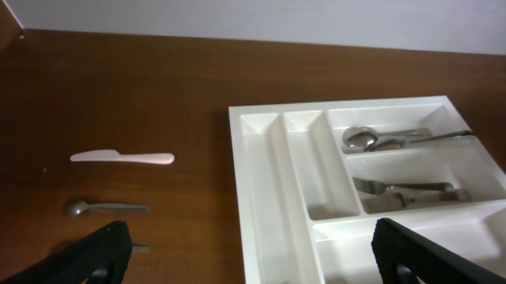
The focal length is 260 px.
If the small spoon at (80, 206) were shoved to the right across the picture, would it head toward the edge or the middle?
The middle.

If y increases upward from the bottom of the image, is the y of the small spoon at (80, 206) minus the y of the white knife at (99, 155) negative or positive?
Negative.

